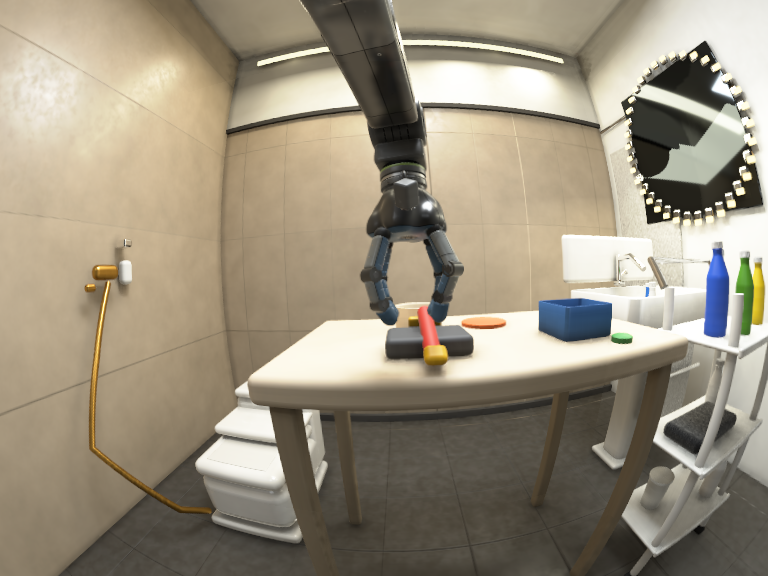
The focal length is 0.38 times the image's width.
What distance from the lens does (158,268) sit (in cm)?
111.7

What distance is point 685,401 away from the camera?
2.892 ft

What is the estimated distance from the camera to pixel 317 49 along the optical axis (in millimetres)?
1539

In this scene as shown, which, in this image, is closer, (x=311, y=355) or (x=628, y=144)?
(x=311, y=355)

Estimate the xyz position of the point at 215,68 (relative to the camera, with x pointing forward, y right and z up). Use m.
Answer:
(1.336, -1.154, 1.503)

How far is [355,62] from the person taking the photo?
7.97 inches

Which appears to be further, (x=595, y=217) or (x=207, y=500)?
(x=595, y=217)

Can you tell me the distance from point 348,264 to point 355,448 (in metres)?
1.044

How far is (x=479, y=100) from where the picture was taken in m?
1.557

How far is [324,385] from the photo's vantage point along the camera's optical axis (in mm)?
360

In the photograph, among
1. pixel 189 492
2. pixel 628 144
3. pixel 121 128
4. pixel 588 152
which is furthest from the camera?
pixel 588 152

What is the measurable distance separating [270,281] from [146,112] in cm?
123.7

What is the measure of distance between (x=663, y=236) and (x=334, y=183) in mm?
2031

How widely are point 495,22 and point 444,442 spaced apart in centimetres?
276.1

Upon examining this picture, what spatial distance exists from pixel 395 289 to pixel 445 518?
1213 mm

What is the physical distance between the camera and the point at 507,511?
0.820m

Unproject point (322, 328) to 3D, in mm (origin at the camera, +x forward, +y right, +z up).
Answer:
(724, -157, -104)

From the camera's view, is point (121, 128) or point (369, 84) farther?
point (121, 128)

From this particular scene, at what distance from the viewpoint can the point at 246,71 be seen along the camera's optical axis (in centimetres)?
160.7

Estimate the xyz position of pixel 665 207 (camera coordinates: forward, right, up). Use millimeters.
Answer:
(1041, 1601, 458)

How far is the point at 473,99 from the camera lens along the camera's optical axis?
1.559 meters

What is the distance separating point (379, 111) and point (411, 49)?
1.965 metres

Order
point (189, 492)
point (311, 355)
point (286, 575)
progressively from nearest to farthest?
1. point (311, 355)
2. point (286, 575)
3. point (189, 492)
